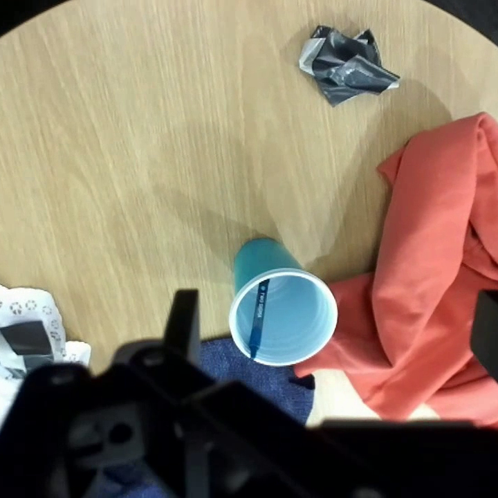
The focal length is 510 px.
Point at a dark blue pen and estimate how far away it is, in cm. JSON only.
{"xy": [259, 319], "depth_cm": 47.1}
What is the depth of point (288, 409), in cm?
60.1
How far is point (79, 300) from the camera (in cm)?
54.8
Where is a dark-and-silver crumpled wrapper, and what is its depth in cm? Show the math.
Location: (346, 66)
Edge pixels: (316, 82), (376, 45)
Apparent span = √((376 - 316)² + (82 - 45)²) = 70 px
True span ≈ 6.1 cm
Depth = focal length × true span / apparent span = 510 × 6.1 / 70 = 44.4 cm
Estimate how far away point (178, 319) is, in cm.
13.6
